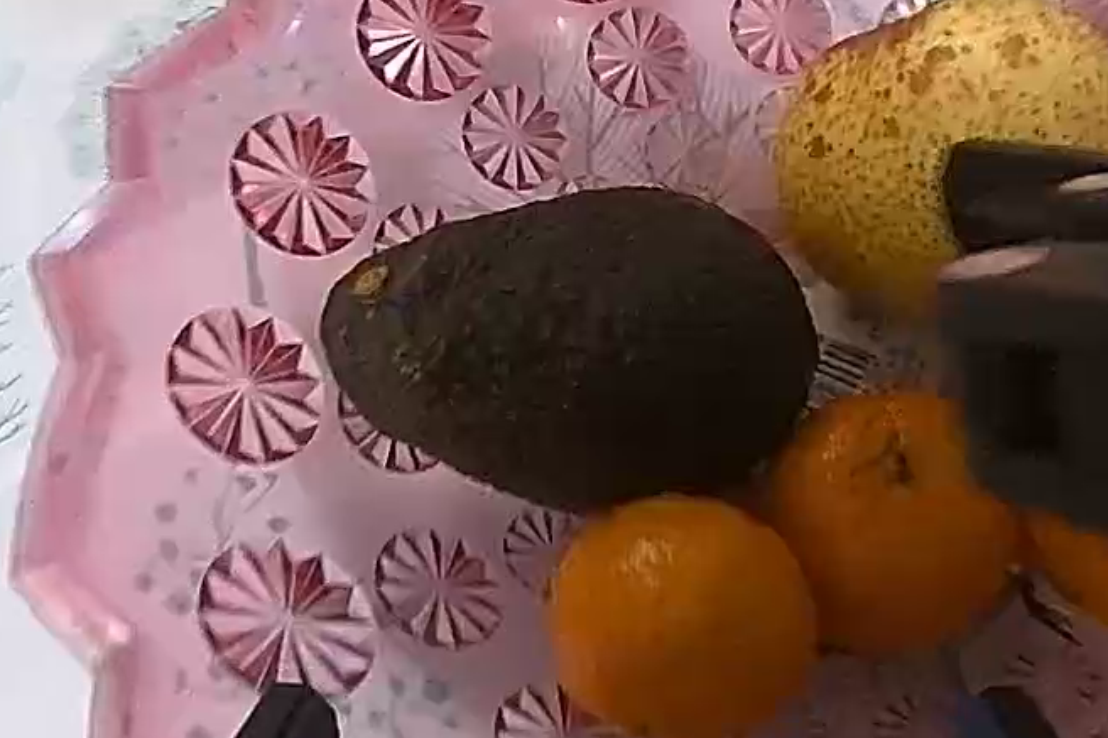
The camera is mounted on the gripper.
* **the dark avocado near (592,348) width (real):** 4.8cm
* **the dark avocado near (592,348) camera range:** 15.4cm
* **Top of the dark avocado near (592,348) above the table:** 6.2cm
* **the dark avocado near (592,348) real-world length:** 7.8cm
